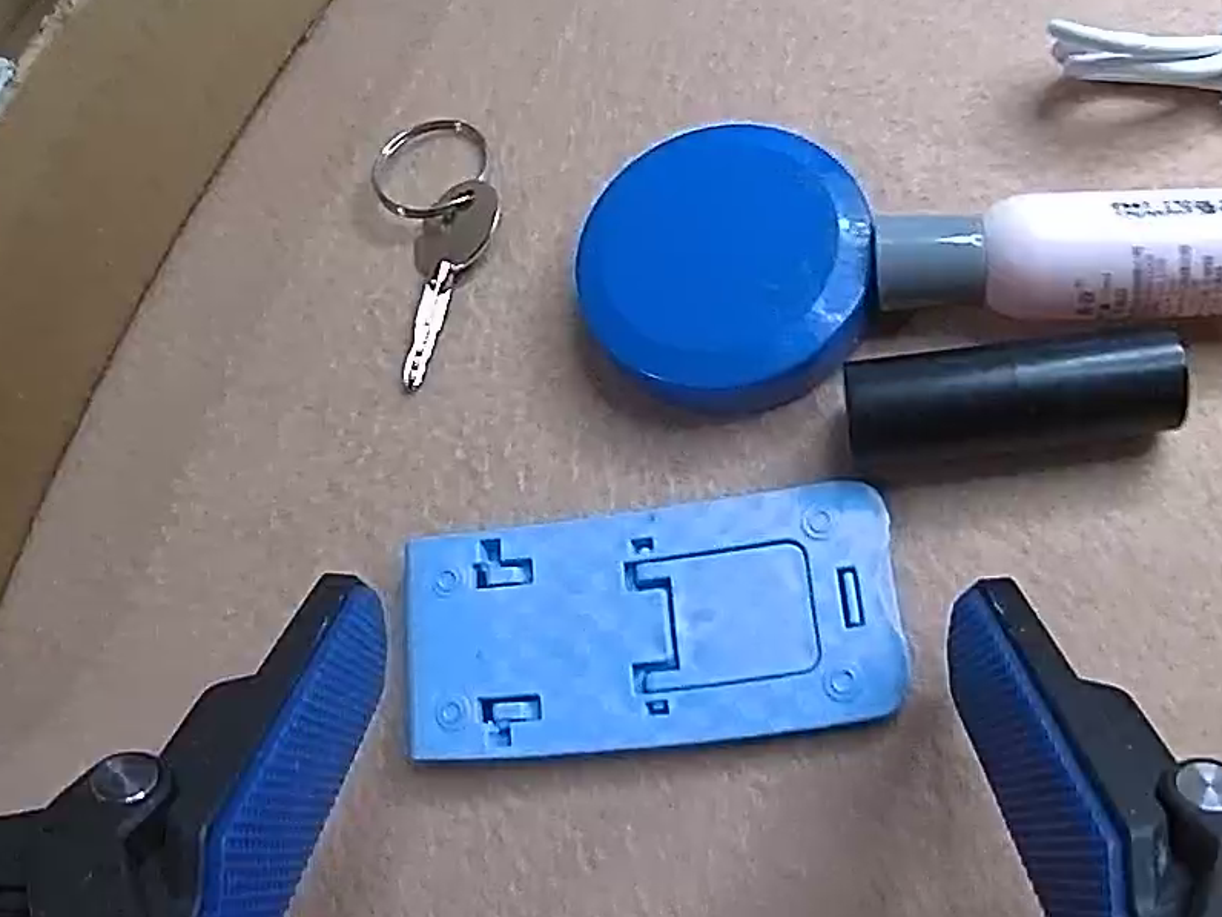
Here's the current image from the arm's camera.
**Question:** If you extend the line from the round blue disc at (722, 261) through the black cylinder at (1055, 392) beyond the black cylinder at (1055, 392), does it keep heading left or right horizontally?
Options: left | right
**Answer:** right

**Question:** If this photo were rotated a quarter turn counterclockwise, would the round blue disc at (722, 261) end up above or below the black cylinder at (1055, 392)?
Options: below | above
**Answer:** below

